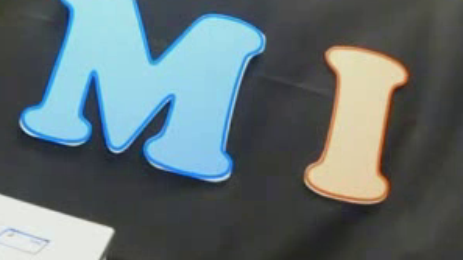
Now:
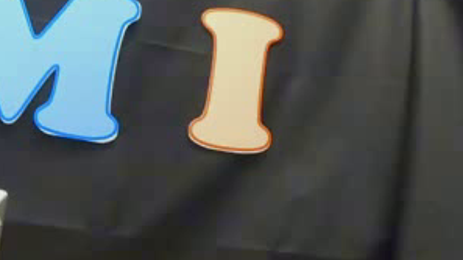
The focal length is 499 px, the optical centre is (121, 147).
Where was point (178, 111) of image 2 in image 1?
[295, 153]
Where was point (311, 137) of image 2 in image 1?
[429, 190]
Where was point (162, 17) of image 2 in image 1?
[286, 52]
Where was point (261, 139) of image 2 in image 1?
[378, 189]
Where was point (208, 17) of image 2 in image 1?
[332, 55]
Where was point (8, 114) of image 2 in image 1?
[117, 143]
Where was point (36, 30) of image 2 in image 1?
[154, 55]
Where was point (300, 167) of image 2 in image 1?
[414, 221]
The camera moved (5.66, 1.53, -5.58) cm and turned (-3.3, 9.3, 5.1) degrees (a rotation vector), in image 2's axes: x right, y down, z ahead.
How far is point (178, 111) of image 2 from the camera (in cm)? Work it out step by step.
In image 1: (295, 153)
Lens distortion: too large to triangulate
Depth by eye ≈ 86.4 cm
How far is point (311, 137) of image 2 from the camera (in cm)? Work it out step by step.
In image 1: (429, 190)
Lens distortion: too large to triangulate
Depth by eye ≈ 89.9 cm
